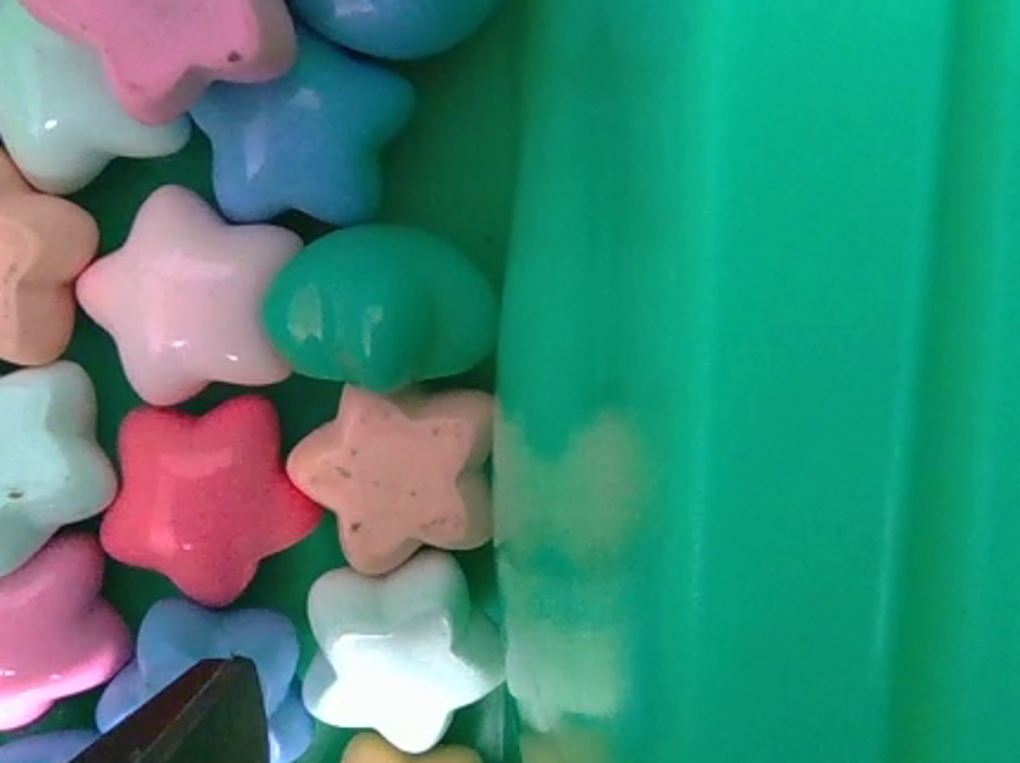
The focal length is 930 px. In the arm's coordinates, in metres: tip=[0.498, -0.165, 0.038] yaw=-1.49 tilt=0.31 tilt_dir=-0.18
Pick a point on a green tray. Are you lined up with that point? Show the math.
Green tray: at (848, 114)
Spot straight below the gripper: (508, 651)
Gap right in the picture ≈ 0.011 m
Gap up in the picture ≈ 0.052 m
Picture right, in the arm's axes = (cos(yaw), sin(yaw)) = (cos(-1.49), sin(-1.49)) = (0.081, -0.997)
Picture up, in the arm's axes = (-sin(yaw), cos(yaw)) = (0.997, 0.081)
Move = gap right × picture right + gap up × picture up = 0.011 × (0.081, -0.997) + 0.052 × (0.997, 0.081) = (0.053, -0.007) m
Target = tip + move = (0.498, -0.165) + (0.053, -0.007) = (0.551, -0.172) m
Length of the move = √(0.053² + (-0.007)²) = 0.053 m
Lined up (within 0.02 m)? 0.053 ≥ 0.02, so no
